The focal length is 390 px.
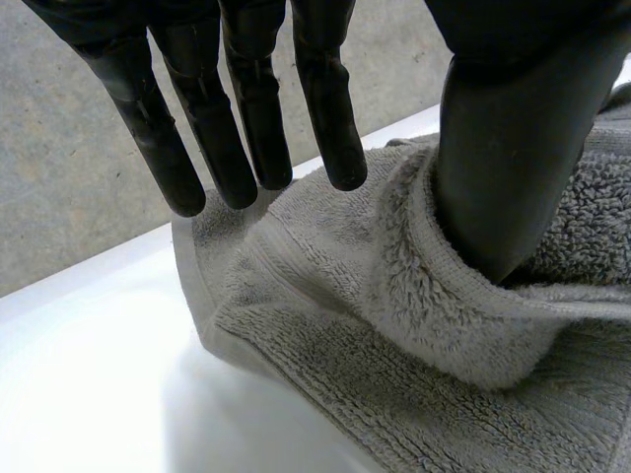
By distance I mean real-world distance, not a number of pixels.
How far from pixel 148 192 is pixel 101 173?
0.236 feet

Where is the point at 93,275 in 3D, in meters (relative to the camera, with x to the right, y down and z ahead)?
(-0.300, 0.048, 0.517)

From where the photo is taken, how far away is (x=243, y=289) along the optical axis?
23.7 centimetres

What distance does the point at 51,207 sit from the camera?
56.6 centimetres

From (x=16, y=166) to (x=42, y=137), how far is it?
5.3cm

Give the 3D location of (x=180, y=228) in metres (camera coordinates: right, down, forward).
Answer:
(-0.126, -0.011, 0.359)

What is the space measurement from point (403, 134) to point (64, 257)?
598mm

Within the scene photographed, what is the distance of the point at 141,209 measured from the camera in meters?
0.62

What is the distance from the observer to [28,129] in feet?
1.76

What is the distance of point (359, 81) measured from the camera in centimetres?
75.5

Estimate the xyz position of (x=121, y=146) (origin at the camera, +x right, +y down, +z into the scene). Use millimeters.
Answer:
(-300, -144, 592)

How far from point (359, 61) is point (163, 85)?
36.9cm

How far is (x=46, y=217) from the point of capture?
56.6 centimetres

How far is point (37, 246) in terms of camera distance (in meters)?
0.57

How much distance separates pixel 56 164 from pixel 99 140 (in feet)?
0.22

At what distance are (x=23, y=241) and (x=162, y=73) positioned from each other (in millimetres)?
324

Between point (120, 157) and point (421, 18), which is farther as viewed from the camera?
point (421, 18)

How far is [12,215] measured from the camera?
54.7 cm

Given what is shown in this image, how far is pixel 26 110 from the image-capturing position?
0.53m

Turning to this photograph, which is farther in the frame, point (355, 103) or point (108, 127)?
point (355, 103)

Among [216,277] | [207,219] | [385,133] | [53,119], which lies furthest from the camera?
[385,133]

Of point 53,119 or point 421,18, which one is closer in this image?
point 53,119

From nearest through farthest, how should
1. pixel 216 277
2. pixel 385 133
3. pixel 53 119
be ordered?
pixel 216 277 < pixel 53 119 < pixel 385 133
